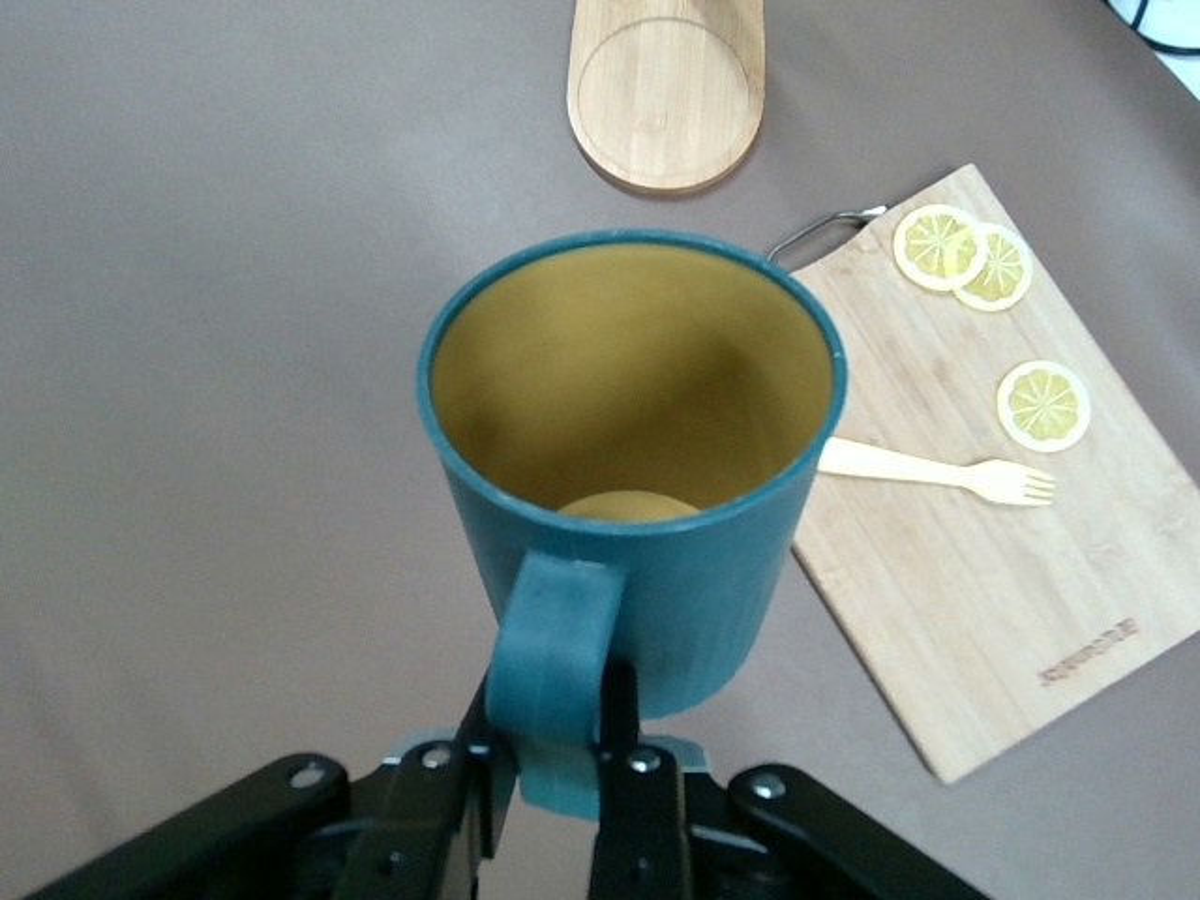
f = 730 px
**What distance is the cup from the camera at?**
19.0 cm.

**open gripper how much for the cup?**
6.5 cm.

**Estimate the actual length of the cup.**
11.2 cm.

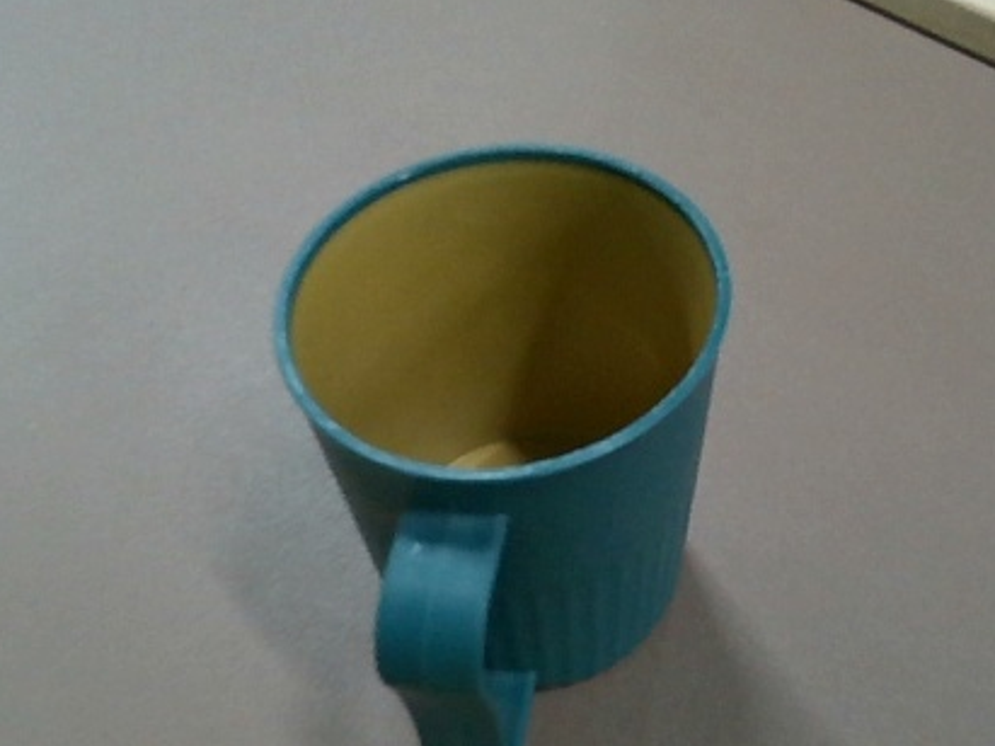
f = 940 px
**What distance is the cup from the camera at?**
22.6 cm.

